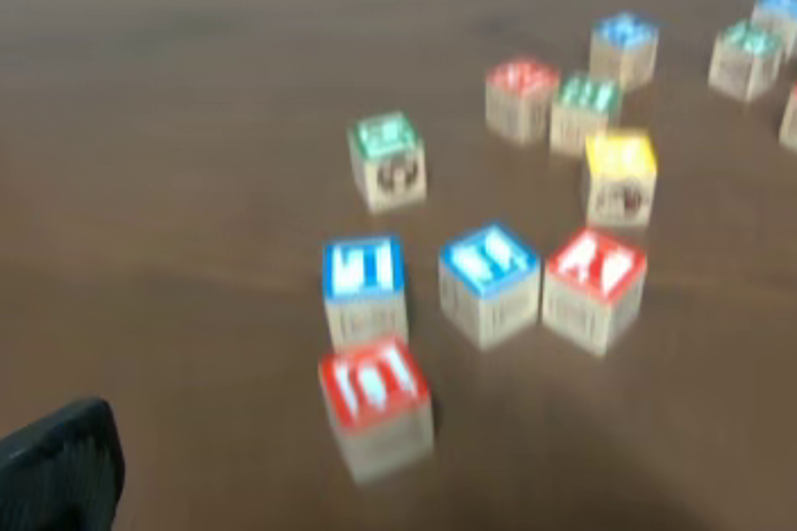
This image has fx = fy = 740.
the red-faced cube seen at (521, 82) L/R of the fingertips:
Right.
the block seen at (375, 386) forward offset from the gripper tips along the approach axis:
117 mm.
lateral correction for the block seen at (375, 386):
Left.
fingertip plane to the red-faced cube seen at (521, 82):
306 mm.
